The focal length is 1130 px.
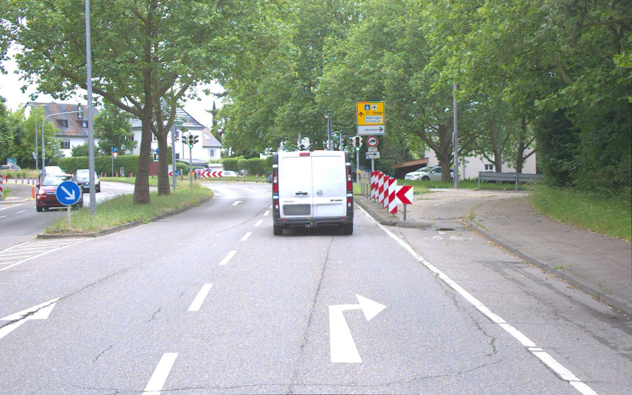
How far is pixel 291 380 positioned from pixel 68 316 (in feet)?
14.6

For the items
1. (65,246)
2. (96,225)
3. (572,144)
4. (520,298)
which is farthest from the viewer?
(572,144)

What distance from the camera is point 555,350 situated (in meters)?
9.81

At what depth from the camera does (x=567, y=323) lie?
37.8 ft

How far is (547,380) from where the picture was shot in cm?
848

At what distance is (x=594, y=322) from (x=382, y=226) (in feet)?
55.7

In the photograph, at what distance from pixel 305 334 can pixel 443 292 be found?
390cm

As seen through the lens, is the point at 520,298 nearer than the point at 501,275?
Yes

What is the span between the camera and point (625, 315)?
40.0ft

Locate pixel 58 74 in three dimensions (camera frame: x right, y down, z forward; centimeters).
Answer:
(-831, -385, 3665)

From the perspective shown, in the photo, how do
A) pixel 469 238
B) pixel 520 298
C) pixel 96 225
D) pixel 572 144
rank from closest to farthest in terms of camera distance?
1. pixel 520 298
2. pixel 469 238
3. pixel 96 225
4. pixel 572 144

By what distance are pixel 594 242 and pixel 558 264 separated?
369 cm

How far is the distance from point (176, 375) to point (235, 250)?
1294 centimetres

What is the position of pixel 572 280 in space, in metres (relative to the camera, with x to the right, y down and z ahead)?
(3.64, 1.22, 15.88)

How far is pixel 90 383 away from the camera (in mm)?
8186

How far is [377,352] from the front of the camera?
31.3 feet

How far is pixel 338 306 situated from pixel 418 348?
9.93 feet

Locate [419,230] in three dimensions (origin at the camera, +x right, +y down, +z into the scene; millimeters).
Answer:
(2555, 888, 27340)

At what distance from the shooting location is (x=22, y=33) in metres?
38.9

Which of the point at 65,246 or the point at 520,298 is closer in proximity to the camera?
the point at 520,298

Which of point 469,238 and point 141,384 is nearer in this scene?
point 141,384

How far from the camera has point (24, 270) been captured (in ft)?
58.8

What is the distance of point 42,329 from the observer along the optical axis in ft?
36.4
